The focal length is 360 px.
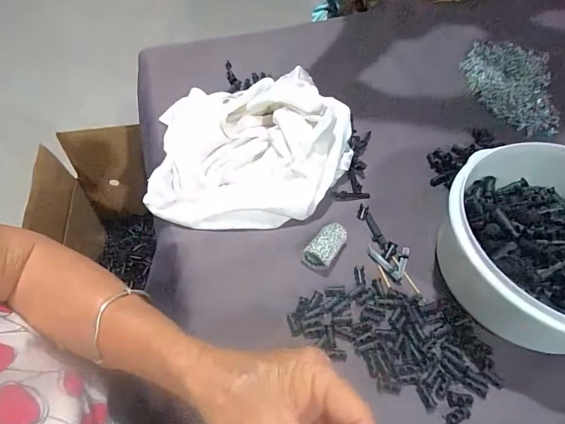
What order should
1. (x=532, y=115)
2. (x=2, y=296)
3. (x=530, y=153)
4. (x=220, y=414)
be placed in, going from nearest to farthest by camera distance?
(x=220, y=414)
(x=2, y=296)
(x=530, y=153)
(x=532, y=115)

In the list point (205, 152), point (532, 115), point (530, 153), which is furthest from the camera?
point (532, 115)

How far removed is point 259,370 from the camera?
0.707 ft

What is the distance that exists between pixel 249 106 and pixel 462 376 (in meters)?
0.30

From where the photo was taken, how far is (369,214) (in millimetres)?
349

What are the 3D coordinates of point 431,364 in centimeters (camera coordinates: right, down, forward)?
(11.2, 11.4, 27.1)

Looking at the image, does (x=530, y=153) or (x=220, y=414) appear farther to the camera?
(x=530, y=153)

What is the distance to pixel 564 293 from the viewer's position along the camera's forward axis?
239 millimetres

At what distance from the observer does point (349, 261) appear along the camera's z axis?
0.32 metres

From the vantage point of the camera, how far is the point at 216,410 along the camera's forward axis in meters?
0.21

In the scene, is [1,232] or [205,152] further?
[205,152]

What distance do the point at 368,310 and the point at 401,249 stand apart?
67mm

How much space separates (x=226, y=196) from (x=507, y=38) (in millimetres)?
454

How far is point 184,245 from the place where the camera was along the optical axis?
1.097ft

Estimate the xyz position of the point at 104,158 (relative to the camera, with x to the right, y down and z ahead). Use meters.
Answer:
(-0.385, -0.115, 0.781)

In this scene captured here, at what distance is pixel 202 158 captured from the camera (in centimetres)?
35.6

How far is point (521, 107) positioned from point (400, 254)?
250 millimetres

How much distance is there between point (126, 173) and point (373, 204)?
638mm

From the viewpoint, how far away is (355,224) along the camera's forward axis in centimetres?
34.6

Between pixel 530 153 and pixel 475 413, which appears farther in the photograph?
pixel 530 153

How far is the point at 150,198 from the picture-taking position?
13.78 inches

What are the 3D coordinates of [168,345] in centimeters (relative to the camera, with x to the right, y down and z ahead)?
(-7.3, 8.5, 23.1)

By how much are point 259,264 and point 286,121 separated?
0.14 m
